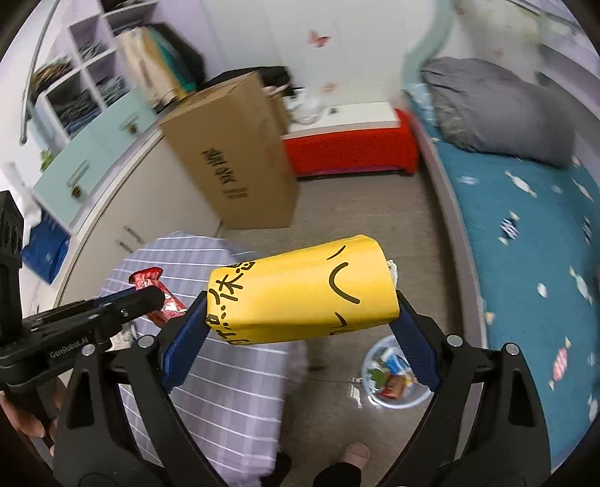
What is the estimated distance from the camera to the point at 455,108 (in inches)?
28.43

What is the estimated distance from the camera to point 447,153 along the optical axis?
2.679 ft

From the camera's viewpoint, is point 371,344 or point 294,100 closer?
point 371,344

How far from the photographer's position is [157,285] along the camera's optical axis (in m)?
0.153

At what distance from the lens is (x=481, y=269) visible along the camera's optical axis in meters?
0.515

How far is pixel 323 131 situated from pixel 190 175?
78.6 centimetres

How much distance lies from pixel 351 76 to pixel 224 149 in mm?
936

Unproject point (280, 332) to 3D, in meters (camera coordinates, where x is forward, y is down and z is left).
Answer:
(0.099, 0.047, 0.010)

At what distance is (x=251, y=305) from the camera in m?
0.097

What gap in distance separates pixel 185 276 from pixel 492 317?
2.432 feet

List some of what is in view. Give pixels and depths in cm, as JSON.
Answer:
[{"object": "small white bin", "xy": [393, 378], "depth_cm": 67.4}, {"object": "red wrapper", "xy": [172, 306], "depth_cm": 15.0}, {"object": "yellow paper cup", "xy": [300, 290], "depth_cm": 9.8}]

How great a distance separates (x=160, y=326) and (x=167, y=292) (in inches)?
1.13

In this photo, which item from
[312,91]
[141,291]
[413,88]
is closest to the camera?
[141,291]

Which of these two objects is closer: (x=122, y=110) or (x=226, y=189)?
(x=122, y=110)

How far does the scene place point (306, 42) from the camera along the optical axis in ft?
3.464

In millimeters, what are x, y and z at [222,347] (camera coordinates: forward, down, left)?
(299, 174, 118)

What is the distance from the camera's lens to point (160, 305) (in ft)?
0.468

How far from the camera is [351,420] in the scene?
0.665 metres
